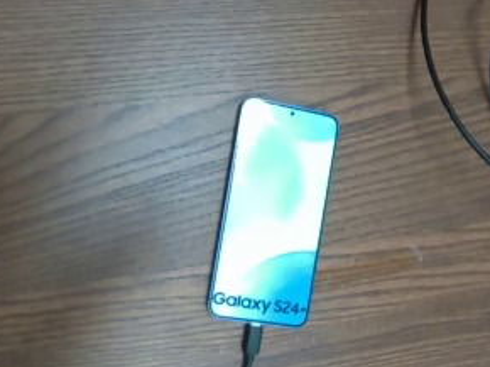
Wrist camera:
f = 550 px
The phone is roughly 7.6 cm across.
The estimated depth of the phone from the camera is 39.8 cm.
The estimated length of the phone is 15.8 cm.
